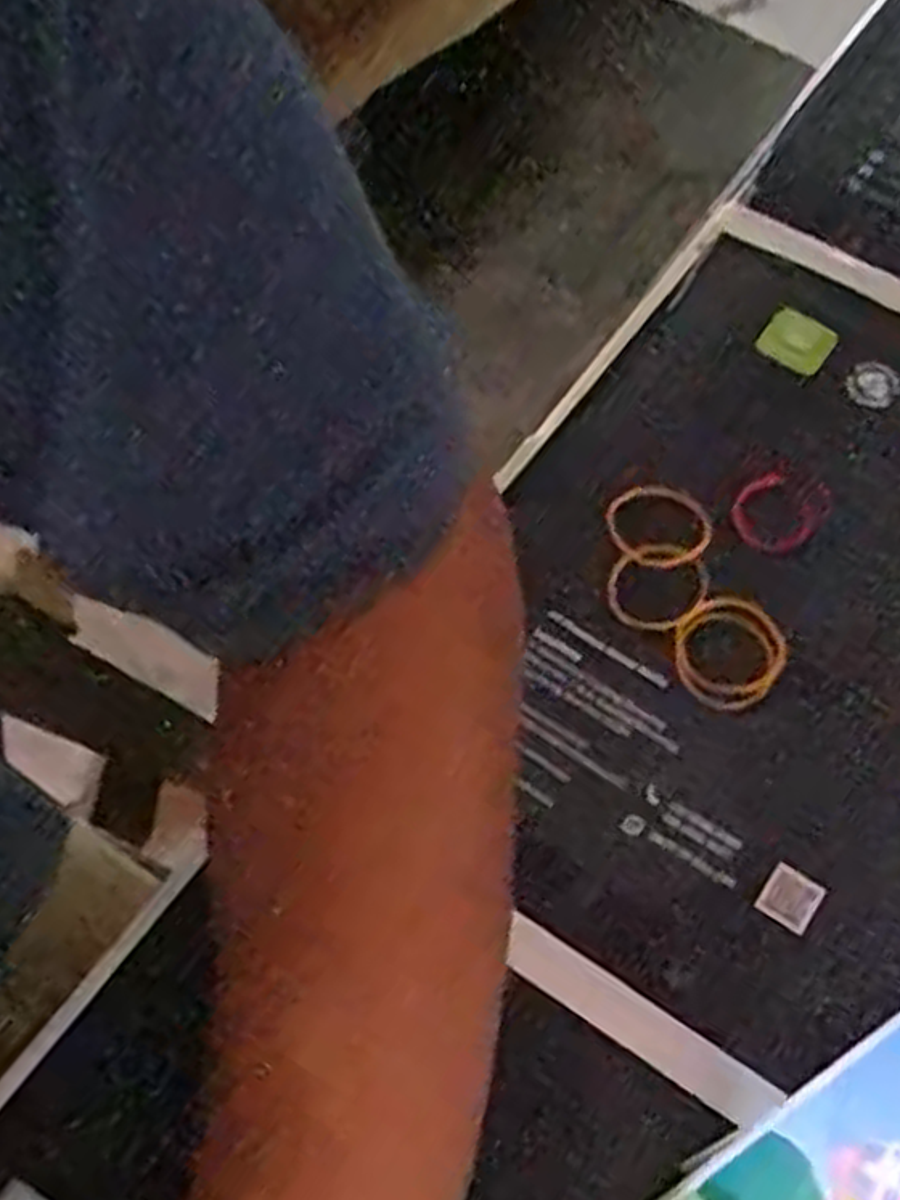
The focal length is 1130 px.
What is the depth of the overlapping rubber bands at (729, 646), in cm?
36.9
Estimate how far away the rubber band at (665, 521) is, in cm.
39.2
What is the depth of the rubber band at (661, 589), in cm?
38.1
